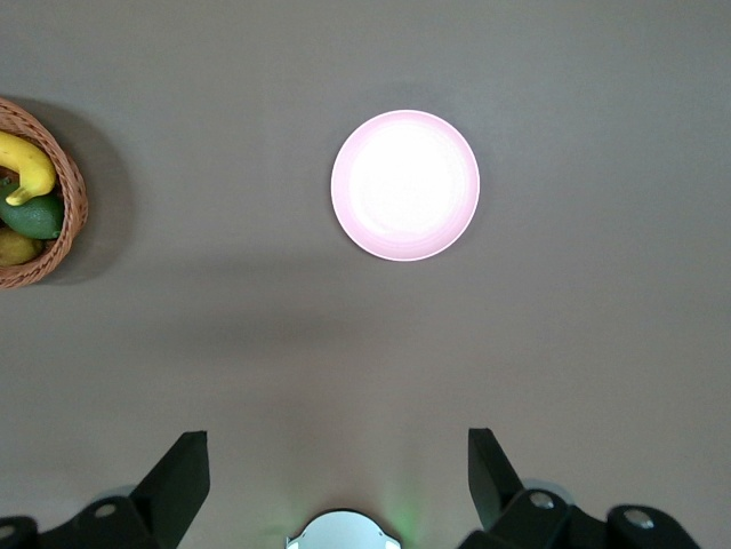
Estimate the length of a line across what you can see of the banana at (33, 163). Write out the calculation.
True size ≈ 5.4 cm
Edges: (9, 168), (51, 161)
Size in pixels = √((51 − 9)² + (168 − 161)²) = 43 px
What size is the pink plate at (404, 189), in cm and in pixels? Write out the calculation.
True size ≈ 19.6 cm
Edges: (405, 110), (405, 260)
Size in pixels = 260 − 110 = 150 px
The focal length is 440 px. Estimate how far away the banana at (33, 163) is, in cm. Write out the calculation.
Distance = focal length × true size ÷ size in pixels = 440 × 5.4 ÷ 43 = 55.3 cm
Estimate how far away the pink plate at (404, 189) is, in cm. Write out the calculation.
Distance = focal length × true size ÷ size in pixels = 440 × 19.6 ÷ 150 = 57.5 cm
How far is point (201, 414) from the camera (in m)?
0.68
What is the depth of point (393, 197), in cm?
60.2
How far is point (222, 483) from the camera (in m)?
0.71
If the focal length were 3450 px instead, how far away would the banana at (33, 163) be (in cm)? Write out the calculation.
Distance = focal length × true size ÷ size in pixels = 3450 × 5.4 ÷ 43 = 433.3 cm
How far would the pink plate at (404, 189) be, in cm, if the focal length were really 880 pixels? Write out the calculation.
Distance = focal length × true size ÷ size in pixels = 880 × 19.6 ÷ 150 = 115.0 cm
